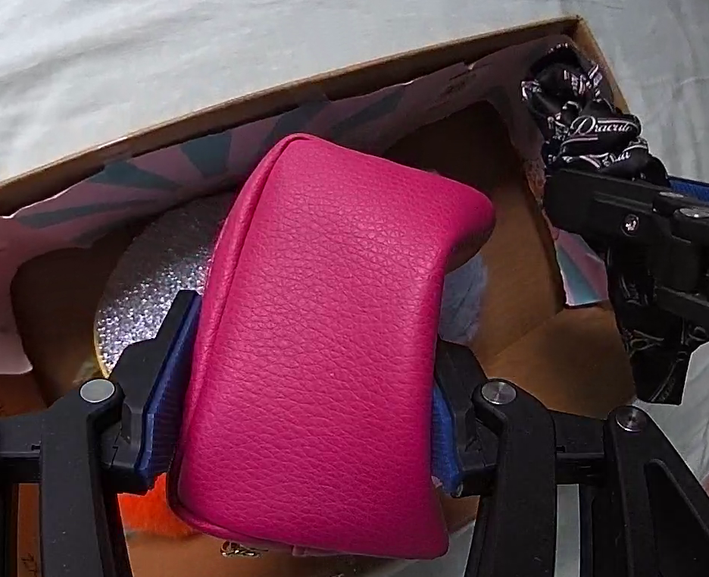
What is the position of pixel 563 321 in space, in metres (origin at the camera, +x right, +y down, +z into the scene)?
(0.121, 0.024, 0.250)

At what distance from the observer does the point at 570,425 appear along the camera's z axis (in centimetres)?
8.3

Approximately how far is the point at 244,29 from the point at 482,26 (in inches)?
6.27

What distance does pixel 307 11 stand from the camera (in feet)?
0.764

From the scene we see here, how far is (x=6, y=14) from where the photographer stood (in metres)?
0.182

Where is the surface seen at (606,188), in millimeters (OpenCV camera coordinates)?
(76, -26, 122)

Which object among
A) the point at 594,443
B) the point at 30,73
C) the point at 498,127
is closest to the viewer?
the point at 594,443

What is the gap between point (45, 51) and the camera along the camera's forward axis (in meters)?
0.191

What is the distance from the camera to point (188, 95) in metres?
0.216

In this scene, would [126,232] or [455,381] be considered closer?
[455,381]

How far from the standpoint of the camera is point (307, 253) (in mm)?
102

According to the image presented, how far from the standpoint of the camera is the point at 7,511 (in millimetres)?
61

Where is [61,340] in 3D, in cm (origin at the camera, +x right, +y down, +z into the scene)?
(-14.3, 3.3, 19.7)

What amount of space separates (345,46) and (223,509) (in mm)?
242

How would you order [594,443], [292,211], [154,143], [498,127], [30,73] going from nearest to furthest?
[594,443]
[292,211]
[154,143]
[30,73]
[498,127]

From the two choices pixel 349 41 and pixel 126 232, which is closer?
pixel 126 232

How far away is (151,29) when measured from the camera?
20.8 cm

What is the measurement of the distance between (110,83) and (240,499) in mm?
221

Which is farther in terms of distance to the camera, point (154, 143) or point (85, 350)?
point (85, 350)

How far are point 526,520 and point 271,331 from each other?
0.062 metres

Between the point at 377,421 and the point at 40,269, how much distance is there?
0.631 ft

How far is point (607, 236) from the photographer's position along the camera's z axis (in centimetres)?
12.4

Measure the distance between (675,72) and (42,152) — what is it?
503 mm
